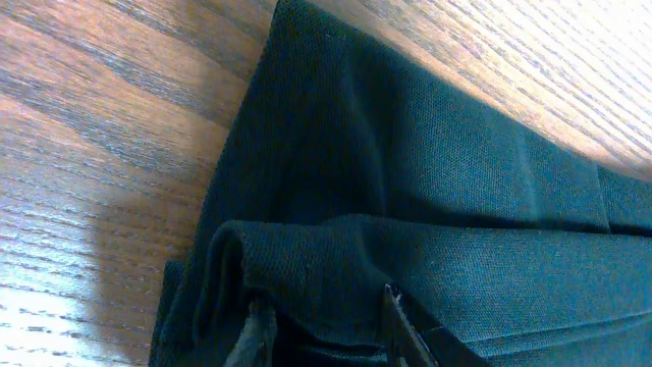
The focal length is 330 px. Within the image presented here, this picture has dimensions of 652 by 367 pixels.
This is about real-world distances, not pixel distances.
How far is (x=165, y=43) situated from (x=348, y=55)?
0.06 meters

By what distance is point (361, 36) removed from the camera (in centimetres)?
11.2

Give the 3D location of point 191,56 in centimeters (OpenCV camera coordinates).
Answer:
(-4.0, -3.7, 9.5)

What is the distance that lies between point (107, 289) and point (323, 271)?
0.06m

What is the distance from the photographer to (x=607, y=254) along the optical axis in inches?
6.20

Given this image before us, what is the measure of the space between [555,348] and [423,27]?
15.7 cm

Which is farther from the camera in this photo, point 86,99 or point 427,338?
point 86,99

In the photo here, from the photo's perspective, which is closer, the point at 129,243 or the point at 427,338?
the point at 427,338

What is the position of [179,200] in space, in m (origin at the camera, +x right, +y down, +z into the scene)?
(-0.043, 0.005, 0.095)

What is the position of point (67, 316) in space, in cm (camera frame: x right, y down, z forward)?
(-6.8, 3.5, 8.5)

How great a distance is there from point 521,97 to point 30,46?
175 millimetres

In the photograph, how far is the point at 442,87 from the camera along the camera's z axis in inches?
5.04

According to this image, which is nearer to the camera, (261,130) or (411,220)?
(261,130)

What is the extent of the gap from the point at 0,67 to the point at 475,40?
15.5 centimetres

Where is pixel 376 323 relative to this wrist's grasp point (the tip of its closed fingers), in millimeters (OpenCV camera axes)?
(15, 7, 0)

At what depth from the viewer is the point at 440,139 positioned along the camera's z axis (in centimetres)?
12.5

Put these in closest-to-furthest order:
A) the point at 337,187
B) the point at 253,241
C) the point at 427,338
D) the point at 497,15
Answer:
the point at 427,338
the point at 253,241
the point at 337,187
the point at 497,15

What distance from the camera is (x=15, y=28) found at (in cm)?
8.0

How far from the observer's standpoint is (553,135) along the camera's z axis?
0.521ft

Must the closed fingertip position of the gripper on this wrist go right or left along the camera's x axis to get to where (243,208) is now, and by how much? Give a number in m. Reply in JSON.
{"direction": "left", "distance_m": 0.024}

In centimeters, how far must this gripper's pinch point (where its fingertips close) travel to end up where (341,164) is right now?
4.2

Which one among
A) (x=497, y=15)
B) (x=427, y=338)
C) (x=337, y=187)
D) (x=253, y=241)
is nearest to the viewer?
(x=427, y=338)

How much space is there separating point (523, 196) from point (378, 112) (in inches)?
3.13

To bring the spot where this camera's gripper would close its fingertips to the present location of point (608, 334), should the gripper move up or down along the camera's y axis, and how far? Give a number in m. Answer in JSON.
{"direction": "down", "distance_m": 0.045}

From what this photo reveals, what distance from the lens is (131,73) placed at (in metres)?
0.09

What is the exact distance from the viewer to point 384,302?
0.292 feet

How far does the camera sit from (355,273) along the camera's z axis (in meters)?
0.10
